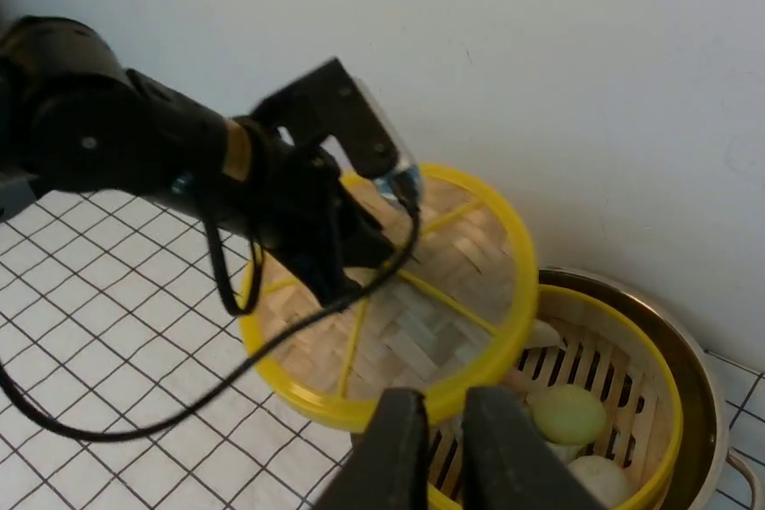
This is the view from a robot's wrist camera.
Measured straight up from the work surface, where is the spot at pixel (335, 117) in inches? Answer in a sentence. It's 12.7 inches up.
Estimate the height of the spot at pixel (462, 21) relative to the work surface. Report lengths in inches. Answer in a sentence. Its height is 10.5 inches.
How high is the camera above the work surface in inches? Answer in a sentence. It's 22.8 inches up.
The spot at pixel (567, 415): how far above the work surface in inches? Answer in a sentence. It's 2.3 inches up.
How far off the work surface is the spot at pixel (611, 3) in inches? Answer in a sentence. It's 12.1 inches up.
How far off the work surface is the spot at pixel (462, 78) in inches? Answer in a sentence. Its height is 8.3 inches.
